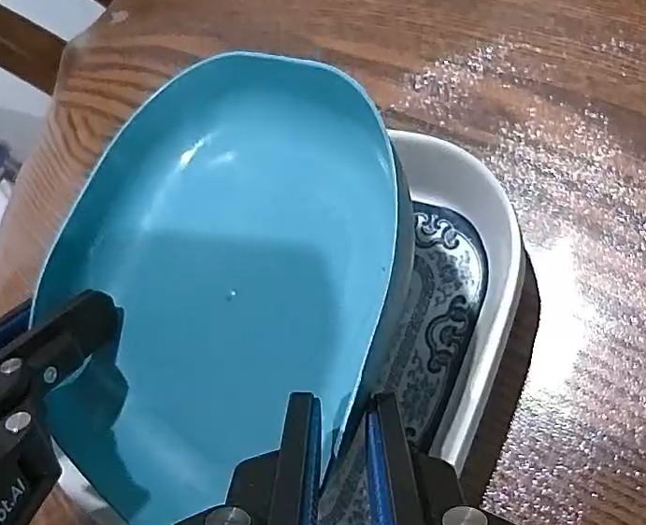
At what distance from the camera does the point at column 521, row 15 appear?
0.197 m.
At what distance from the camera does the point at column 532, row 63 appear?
0.187 m.
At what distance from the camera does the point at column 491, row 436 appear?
0.148 m.
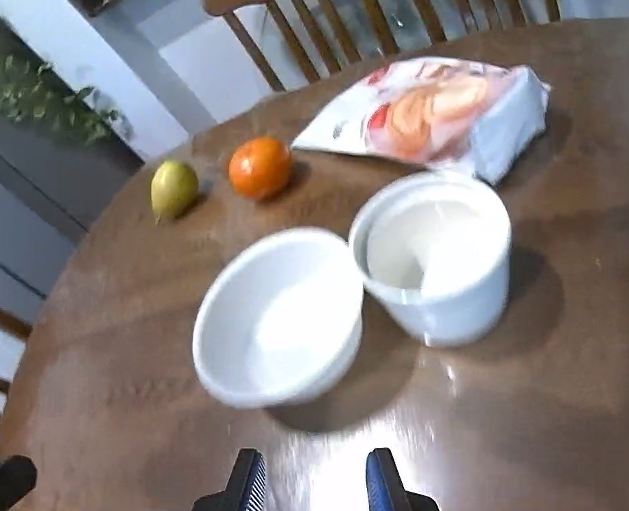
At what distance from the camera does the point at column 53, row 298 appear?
0.551 m.
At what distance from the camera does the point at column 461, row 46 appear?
0.443 m.
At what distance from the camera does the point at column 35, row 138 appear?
1.067 m.
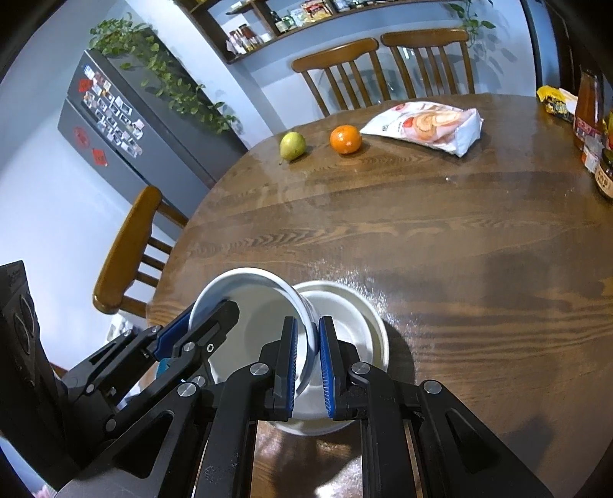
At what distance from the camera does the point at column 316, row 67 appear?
0.844 m.
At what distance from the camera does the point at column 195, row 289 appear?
0.402 m.
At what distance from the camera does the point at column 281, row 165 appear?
0.497 m.
